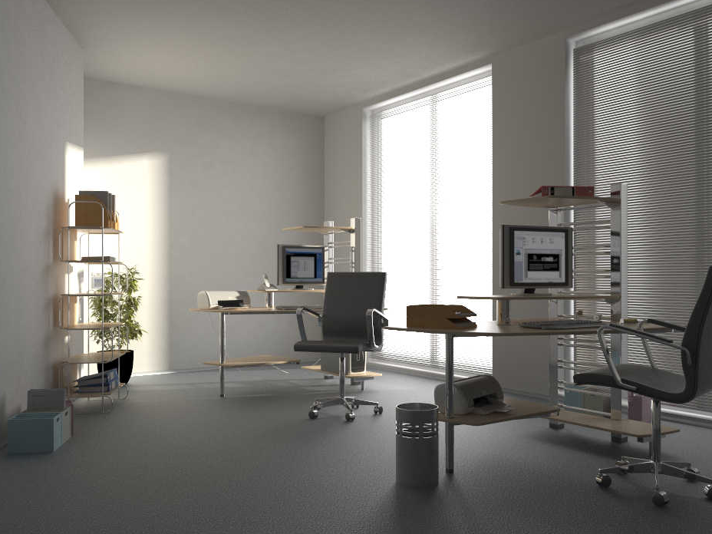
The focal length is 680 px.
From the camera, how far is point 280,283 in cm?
622

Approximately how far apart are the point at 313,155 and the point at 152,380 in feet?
10.8

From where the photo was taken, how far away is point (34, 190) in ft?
15.4

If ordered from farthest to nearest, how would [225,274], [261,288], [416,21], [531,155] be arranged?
1. [225,274]
2. [261,288]
3. [531,155]
4. [416,21]

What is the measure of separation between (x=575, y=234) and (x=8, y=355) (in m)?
4.17

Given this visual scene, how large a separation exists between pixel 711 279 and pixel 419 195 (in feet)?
14.9

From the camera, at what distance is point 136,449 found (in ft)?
13.0

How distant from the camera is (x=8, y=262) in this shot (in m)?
4.21

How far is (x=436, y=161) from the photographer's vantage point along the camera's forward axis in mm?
6816

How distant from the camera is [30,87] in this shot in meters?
4.62

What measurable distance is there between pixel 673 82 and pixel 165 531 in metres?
4.34

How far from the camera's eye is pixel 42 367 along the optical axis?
485 centimetres

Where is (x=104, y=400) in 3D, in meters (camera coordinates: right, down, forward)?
(-2.05, 1.09, 5.57)

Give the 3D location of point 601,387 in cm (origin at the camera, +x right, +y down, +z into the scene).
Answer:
(153, 75, 420)

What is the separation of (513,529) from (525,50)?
14.3 ft

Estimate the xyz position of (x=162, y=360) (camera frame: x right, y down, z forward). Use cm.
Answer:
(-204, 99, 720)

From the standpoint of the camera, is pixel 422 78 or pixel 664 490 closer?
pixel 664 490

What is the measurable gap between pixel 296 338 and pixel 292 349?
136 mm

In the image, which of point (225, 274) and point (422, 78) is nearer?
point (422, 78)

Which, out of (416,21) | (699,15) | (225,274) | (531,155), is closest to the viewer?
(699,15)

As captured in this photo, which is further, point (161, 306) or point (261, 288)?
point (161, 306)

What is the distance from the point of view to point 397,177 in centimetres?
731

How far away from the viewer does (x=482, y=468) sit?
3525 millimetres
